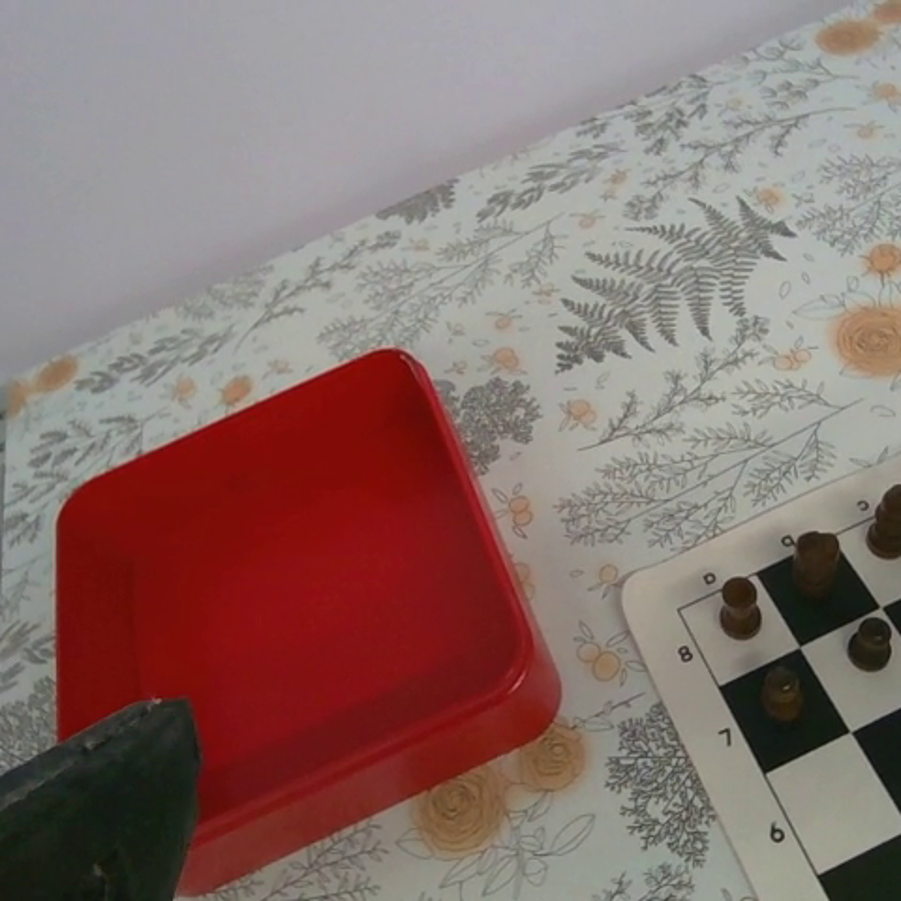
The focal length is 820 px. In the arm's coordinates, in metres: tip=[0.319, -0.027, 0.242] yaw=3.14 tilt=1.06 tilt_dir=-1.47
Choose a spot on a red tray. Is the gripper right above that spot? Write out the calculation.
Red tray: pixel (286, 601)
Spot straight below the gripper: below the picture
Offset right in the picture ≈ -0.183 m
Offset up in the picture ≈ 0.136 m
Picture right, in the arm's axes = (cos(yaw), sin(yaw)) = (cos(3.14), sin(3.14)) = (-1.000, 0.002)
Picture up, in the arm's axes = (-sin(yaw), cos(yaw)) = (-0.002, -1.000)
Move = offset right * picture right + offset up * picture up = -0.183 * (-1.000, 0.002) + 0.136 * (-0.002, -1.000) = (0.183, -0.136) m
New position = tip + move = (0.319, -0.027) + (0.183, -0.136) = (0.502, -0.163) m
Length of the move = sqrt(0.183^2 + (-0.136)^2) = 0.228 m
Lined up (within 0.02 m)? 0.228 >= 0.02, so no
